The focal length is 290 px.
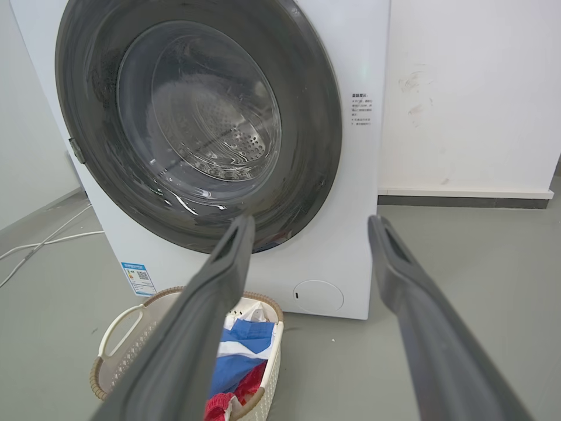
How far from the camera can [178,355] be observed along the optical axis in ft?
0.218

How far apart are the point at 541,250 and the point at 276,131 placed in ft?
2.944

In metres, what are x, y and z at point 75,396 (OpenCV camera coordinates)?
(-0.420, 0.380, 0.608)

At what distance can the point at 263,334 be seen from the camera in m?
0.556

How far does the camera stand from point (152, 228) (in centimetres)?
59.9

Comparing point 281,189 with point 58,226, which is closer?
point 281,189

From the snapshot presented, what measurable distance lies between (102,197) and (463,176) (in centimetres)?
110.9

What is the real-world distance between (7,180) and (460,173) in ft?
5.503

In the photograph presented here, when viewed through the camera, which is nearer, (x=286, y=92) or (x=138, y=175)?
(x=286, y=92)

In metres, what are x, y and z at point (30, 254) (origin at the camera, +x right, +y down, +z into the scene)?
(-0.910, 0.161, 1.101)

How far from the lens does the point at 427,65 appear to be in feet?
2.807

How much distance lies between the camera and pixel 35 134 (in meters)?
1.211

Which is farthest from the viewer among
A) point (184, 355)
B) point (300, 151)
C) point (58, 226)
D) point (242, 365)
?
point (58, 226)

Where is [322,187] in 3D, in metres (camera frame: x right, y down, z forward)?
(0.064, -0.035, 0.444)

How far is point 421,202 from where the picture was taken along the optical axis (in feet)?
3.562

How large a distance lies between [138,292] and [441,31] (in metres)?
1.135

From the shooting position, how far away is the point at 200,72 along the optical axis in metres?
0.482

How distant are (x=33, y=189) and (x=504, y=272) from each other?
1701 millimetres

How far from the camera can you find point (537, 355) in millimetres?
538

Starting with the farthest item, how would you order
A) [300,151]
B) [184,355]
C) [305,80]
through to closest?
1. [300,151]
2. [305,80]
3. [184,355]

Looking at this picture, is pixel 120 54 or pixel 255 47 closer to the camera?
pixel 255 47

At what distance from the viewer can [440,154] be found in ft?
3.221

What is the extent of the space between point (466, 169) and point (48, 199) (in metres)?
1.676
